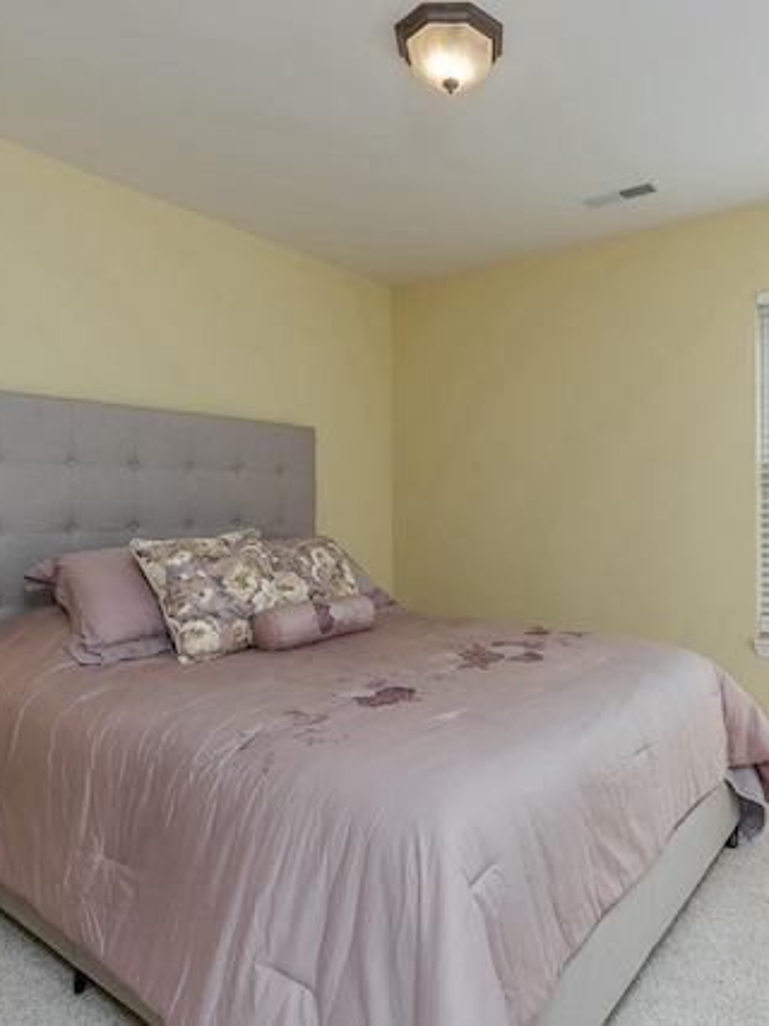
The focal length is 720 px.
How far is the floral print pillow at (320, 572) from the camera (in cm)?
265.2
